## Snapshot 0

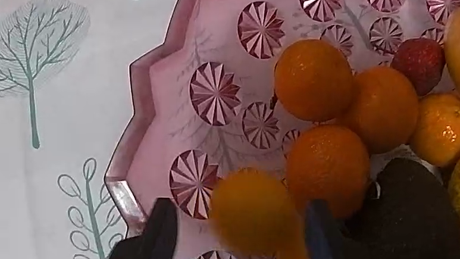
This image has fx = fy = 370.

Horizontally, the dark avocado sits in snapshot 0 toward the right.
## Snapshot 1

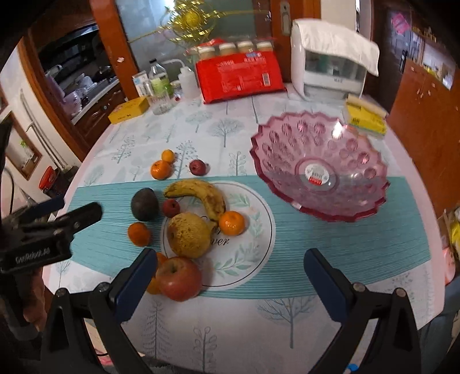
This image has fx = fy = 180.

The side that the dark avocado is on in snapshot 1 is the left.
